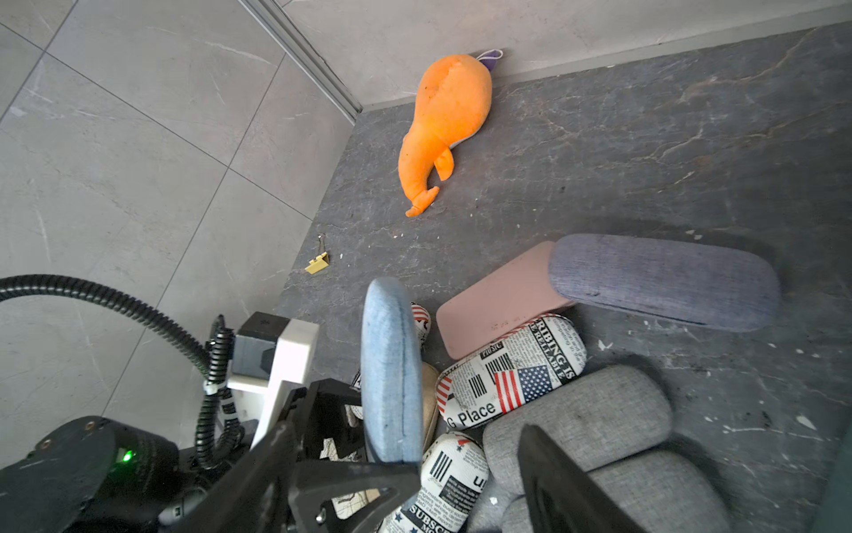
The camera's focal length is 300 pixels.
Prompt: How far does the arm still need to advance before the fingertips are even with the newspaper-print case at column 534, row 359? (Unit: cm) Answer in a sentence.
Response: Along where the gripper points, the separation between its tips and the newspaper-print case at column 534, row 359 is 15.7 cm.

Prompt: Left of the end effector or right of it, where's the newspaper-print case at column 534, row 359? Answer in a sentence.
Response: Aligning the TCP with the newspaper-print case at column 534, row 359 requires a shift to the right.

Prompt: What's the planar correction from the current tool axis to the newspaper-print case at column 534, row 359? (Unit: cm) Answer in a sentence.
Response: To line the gripper up with the newspaper-print case at column 534, row 359 in its own frame, it should move 11.7 cm to the right and 11.4 cm down.

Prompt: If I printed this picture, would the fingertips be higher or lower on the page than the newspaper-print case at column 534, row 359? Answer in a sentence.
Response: In the picture, the fingertips appear lower than the newspaper-print case at column 534, row 359.

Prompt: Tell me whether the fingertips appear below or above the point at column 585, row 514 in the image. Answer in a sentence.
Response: In the image, the fingertips are above the point at column 585, row 514.

